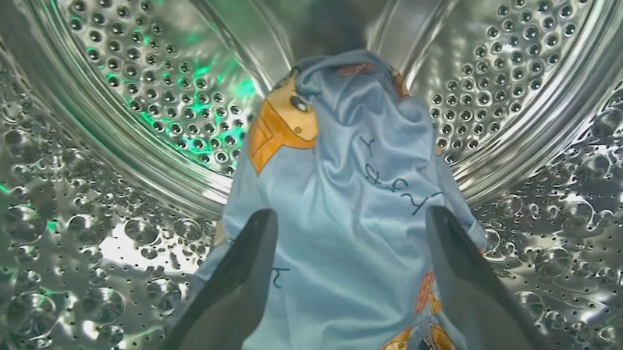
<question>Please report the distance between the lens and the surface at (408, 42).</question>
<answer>approximately 316 mm</answer>
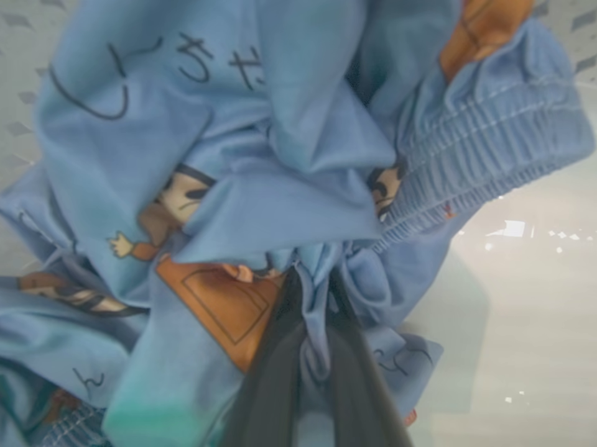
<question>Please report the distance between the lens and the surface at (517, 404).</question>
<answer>approximately 153 mm</answer>
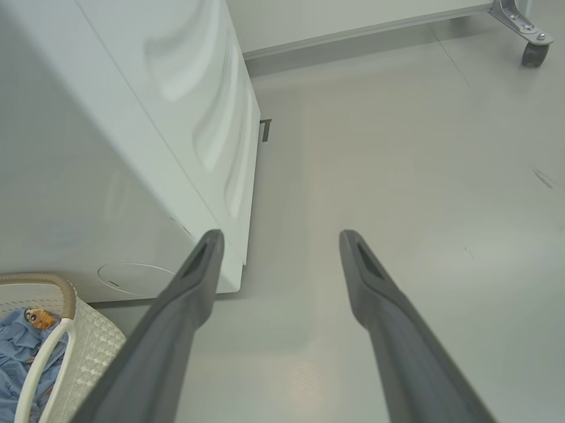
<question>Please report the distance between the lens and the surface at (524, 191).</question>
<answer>approximately 475 mm</answer>
